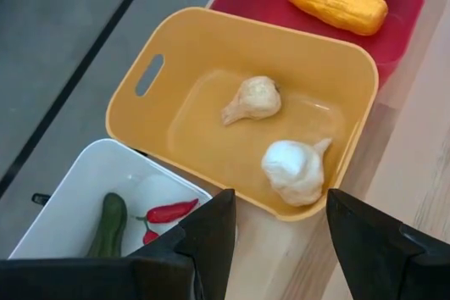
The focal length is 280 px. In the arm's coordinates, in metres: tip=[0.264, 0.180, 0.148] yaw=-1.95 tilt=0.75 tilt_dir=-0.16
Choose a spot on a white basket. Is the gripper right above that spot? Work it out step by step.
White basket: at (63, 215)
Where the gripper would land: (301, 238)
Gap right in the picture ~ -0.196 m
Gap up in the picture ~ 0.016 m
Picture right, in the arm's axes = (cos(yaw), sin(yaw)) = (cos(-1.95), sin(-1.95)) = (-0.370, -0.929)
Picture up, in the arm's axes = (-sin(yaw), cos(yaw)) = (0.929, -0.370)
Move = gap right * picture right + gap up * picture up = -0.196 * (-0.370, -0.929) + 0.016 * (0.929, -0.370) = (0.087, 0.176) m
Target = tip + move = (0.264, 0.180) + (0.087, 0.176) = (0.351, 0.356) m
Distance to move = sqrt(0.087**2 + 0.176**2) = 0.196 m
Lined up (within 0.02 m)? 0.196 >= 0.02, so no
